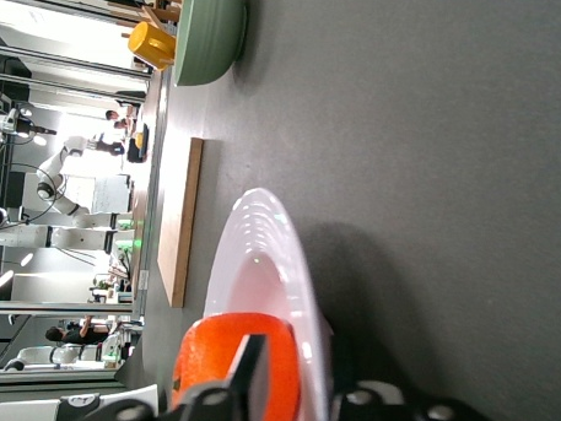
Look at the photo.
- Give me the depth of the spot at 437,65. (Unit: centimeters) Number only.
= 16.2
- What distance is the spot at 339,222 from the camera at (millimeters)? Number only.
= 225
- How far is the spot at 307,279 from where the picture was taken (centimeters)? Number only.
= 16.7
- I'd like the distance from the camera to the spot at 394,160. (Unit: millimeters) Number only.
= 183
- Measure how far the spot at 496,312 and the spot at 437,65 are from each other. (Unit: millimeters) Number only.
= 87
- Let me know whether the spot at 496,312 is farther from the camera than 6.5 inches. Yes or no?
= No
